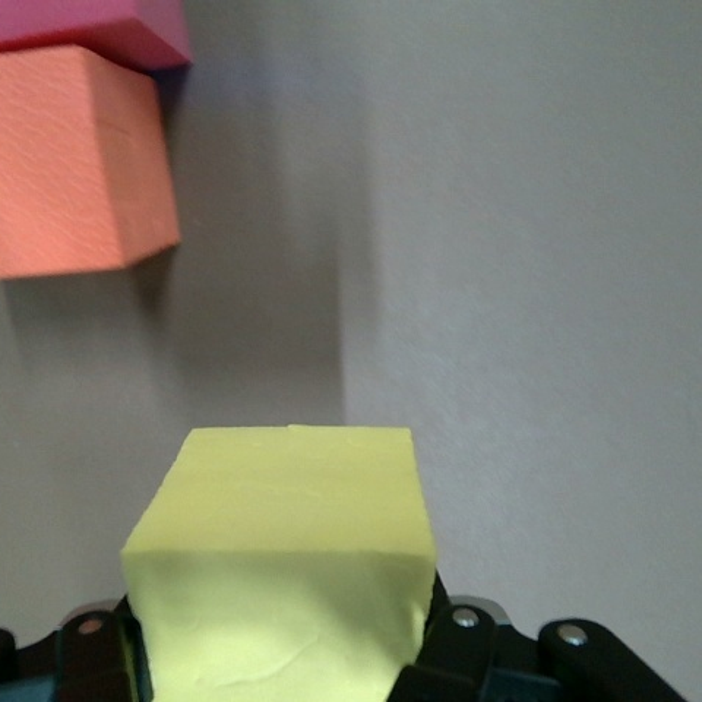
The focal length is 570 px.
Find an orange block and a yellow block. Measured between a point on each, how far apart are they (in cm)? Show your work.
Orange block: pixel (31, 152), depth ≈ 16.0 cm
Yellow block: pixel (278, 559), depth ≈ 11.0 cm
Gap across the image ≈ 12.3 cm
Depth gap = 16.0 − 11.0 = 5.0 cm
Total distance = √(gap across the image² + depth gap²) = √(12.3² + 5.0²) = 13.3 cm
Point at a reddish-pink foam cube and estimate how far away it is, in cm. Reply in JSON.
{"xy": [135, 32], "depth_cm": 16.5}
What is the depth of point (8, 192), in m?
0.163
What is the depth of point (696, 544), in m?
0.267
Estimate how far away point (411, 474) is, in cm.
13.8
